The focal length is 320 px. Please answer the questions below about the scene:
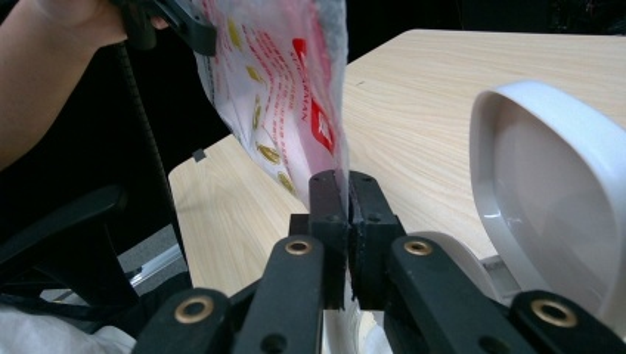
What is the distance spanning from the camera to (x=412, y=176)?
0.347m

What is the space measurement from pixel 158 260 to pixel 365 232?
1.477 meters

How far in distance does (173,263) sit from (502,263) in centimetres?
138.3

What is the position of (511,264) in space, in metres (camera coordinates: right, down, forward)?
(0.082, 0.036, 0.131)

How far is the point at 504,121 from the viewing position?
0.399ft

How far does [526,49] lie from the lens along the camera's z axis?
0.460m

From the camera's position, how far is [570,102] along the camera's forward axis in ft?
0.275

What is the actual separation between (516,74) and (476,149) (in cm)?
36.8

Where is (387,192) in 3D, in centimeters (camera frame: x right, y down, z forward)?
(8.0, 1.7, 34.4)

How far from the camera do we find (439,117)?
1.351 feet

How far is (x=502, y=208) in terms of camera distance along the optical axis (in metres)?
0.140

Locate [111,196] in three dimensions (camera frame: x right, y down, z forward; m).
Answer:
(-0.291, 0.029, 0.462)

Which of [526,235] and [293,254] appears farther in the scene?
[526,235]

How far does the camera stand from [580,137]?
0.076 meters

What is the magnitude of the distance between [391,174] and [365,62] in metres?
0.361

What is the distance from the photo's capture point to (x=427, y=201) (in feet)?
1.029

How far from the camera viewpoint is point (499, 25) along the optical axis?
1378 millimetres

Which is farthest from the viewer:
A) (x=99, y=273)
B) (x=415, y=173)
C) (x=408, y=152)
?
(x=99, y=273)

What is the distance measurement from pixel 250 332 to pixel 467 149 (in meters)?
0.351

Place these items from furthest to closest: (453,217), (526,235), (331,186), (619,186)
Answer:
(453,217)
(526,235)
(331,186)
(619,186)

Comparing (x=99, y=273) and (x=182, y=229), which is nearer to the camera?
(x=182, y=229)

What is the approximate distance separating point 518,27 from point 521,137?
1608mm
